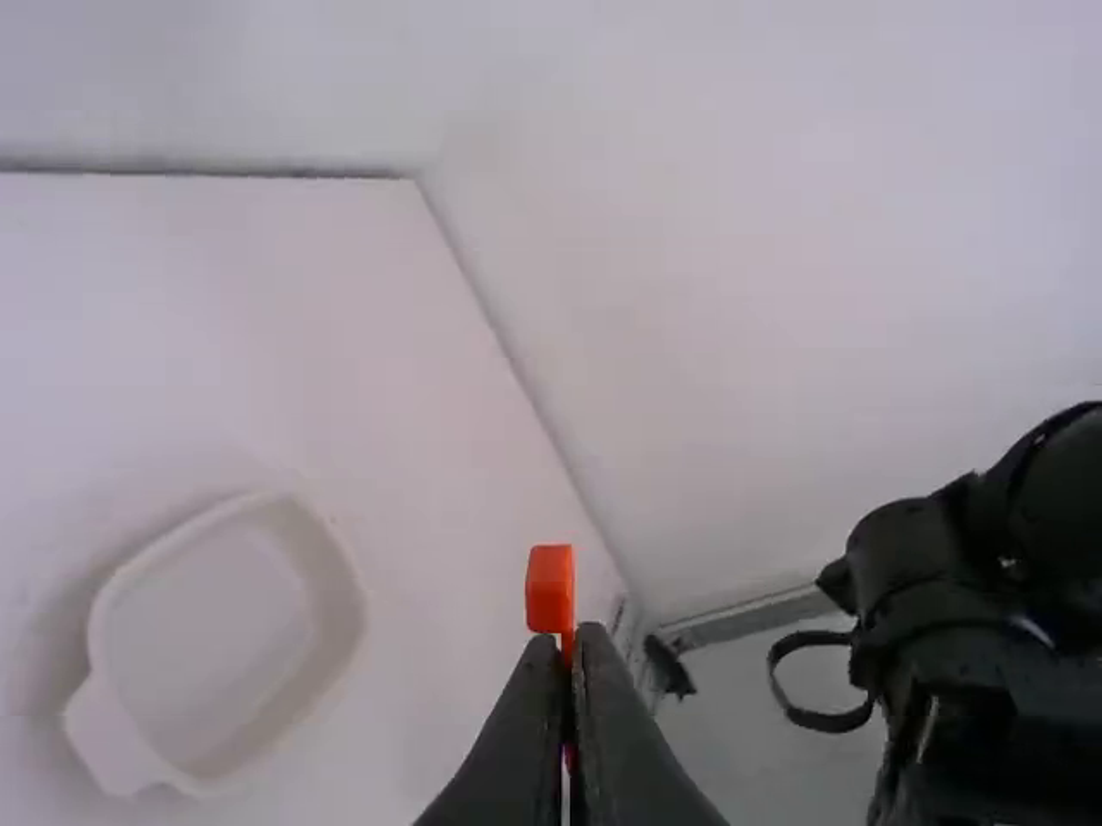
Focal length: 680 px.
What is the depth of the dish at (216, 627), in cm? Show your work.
Real size: about 21.0 cm
Edge pixels: (78, 754), (334, 538)
Apparent size = sqrt((334 - 78)^2 + (754 - 538)^2) = 335 px
Distance = focal length * real size / apparent size = 680 * 21.0 / 335 = 42.6 cm
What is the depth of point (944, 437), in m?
0.867
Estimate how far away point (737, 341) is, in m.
0.901
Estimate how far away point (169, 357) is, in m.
0.484
